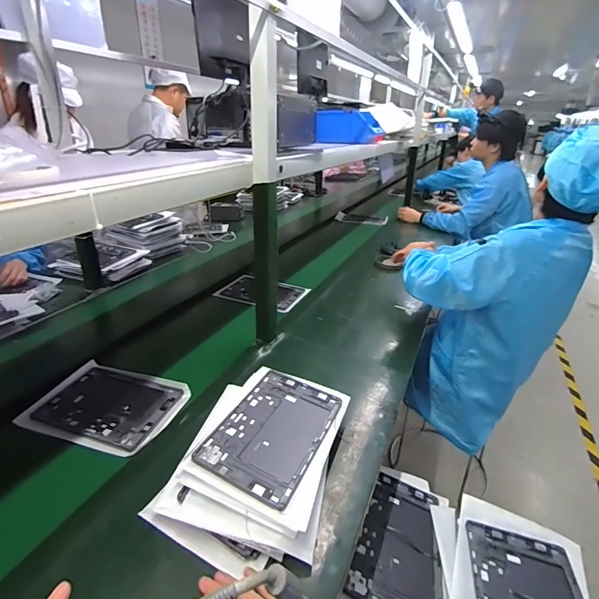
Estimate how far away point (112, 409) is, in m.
0.750
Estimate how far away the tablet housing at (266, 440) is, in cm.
64.8
